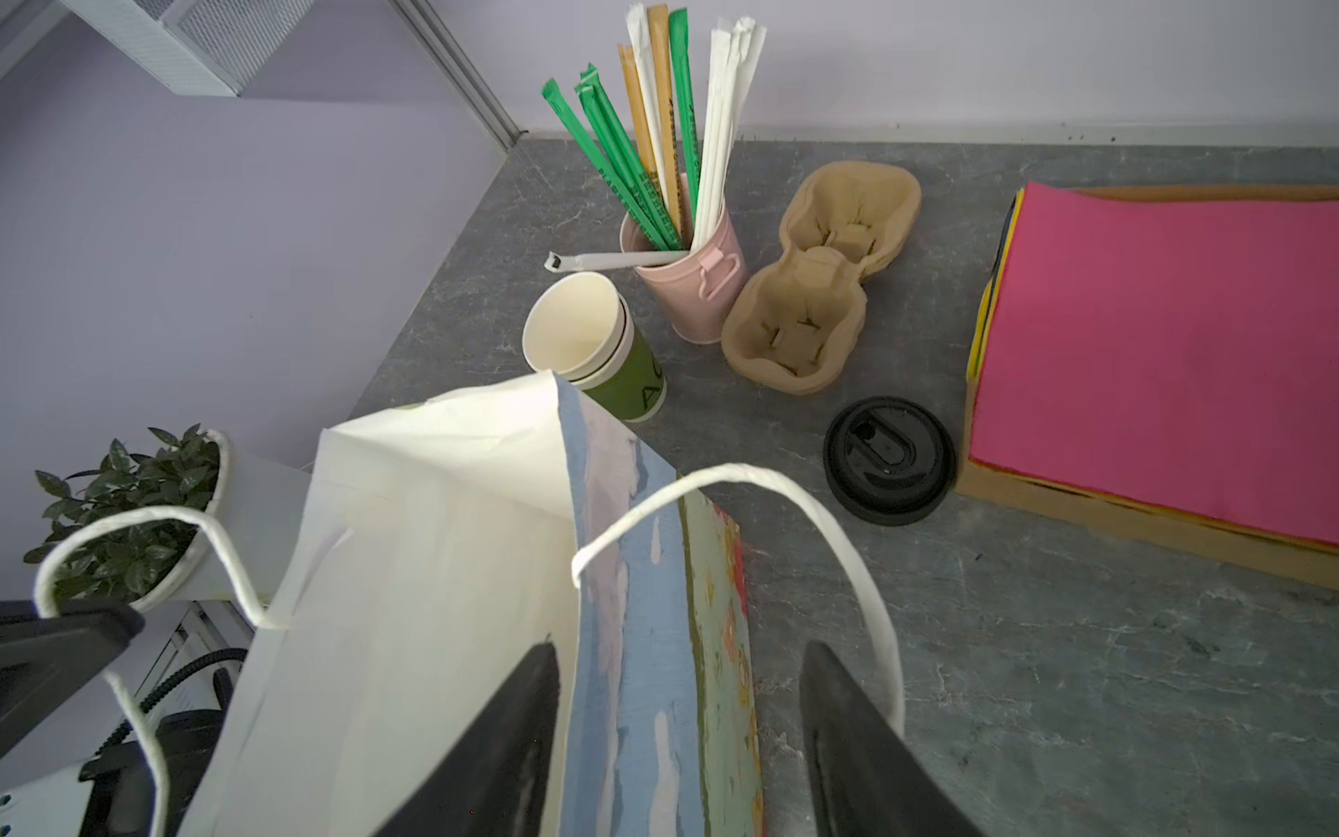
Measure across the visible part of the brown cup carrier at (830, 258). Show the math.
Real span: about 21.3 cm
Edges: (762, 383), (883, 164)
Apparent span = sqrt((883 - 762)^2 + (383 - 164)^2) = 250 px
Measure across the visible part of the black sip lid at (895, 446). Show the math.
Real span: about 8.8 cm
Edges: (852, 512), (922, 407)
Apparent span = sqrt((922 - 852)^2 + (512 - 407)^2) = 126 px
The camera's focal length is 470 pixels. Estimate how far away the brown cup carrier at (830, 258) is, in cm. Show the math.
Distance from the camera = focal length * real span / apparent span = 470 * 21.3 / 250 = 40.0 cm
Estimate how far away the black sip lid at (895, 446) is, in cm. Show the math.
Distance from the camera = focal length * real span / apparent span = 470 * 8.8 / 126 = 32.8 cm
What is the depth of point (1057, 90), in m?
0.414
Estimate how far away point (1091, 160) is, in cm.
39.7
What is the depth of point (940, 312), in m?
0.393
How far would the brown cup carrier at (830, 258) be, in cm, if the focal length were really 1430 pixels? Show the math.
Distance from the camera = focal length * real span / apparent span = 1430 * 21.3 / 250 = 121.8 cm
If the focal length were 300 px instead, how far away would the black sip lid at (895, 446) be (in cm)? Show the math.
Distance from the camera = focal length * real span / apparent span = 300 * 8.8 / 126 = 21.0 cm
